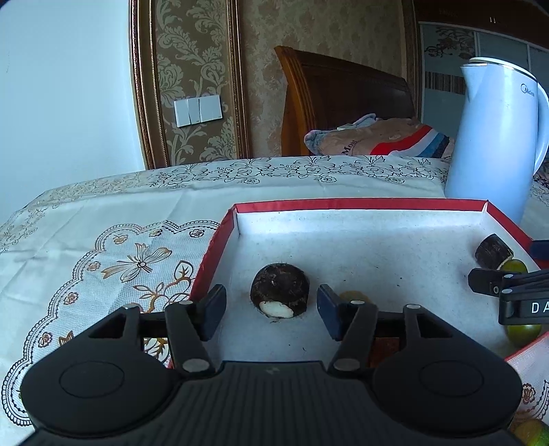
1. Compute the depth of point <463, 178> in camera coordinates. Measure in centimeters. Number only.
28.8
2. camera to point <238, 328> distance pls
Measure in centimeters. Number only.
16.7
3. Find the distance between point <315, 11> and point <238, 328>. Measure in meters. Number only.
1.520
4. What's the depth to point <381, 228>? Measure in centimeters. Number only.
25.6
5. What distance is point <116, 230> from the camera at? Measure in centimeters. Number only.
29.3
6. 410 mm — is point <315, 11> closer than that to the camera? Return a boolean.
False
